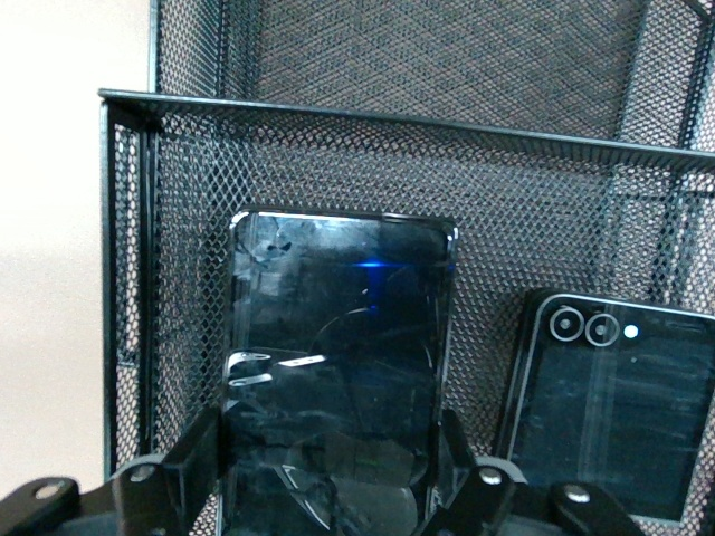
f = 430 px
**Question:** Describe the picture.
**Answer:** Two dark, glossy phone-like devices sit in a black mesh basket, with black gripper jaws at the bottom of the view and a pale surface on the left.

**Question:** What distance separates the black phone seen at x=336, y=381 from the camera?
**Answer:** 13.3 cm

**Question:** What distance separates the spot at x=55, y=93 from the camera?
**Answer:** 26.7 cm

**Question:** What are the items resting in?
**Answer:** They are resting in a black metal mesh basket or tray.

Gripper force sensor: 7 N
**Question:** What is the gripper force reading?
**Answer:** The gripper force reading is 7 N.

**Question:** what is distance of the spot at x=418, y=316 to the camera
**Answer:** 13.0 cm

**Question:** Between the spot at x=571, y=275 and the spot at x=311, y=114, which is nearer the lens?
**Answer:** the spot at x=311, y=114

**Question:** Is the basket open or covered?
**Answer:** The basket is open, with nothing covering it.

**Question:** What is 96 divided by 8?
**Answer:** It's 12.

